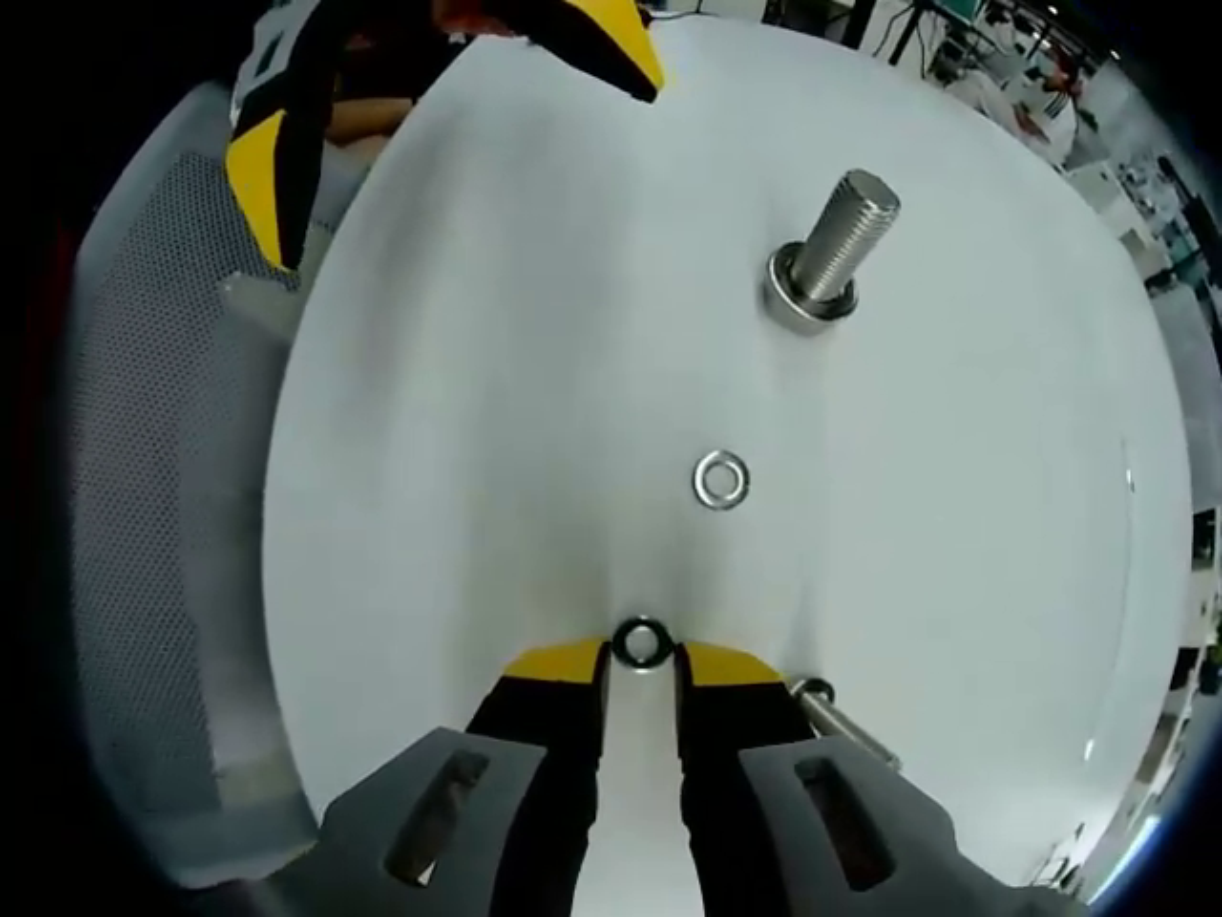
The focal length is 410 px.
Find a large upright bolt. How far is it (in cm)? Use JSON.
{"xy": [835, 251], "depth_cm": 9.9}
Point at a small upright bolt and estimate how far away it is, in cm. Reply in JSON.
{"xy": [841, 723], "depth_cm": 9.2}
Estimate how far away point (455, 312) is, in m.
0.14
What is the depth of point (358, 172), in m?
0.17
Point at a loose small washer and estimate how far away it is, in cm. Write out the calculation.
Position in the image: (720, 480)
Endpoints: (721, 449), (721, 511)
Apparent size = 511 - 449 = 62 px
Actual size ~ 2.0 cm
Depth = focal length * actual size / apparent size = 410 * 2.0 / 62 = 13.2 cm
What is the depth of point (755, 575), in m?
0.13
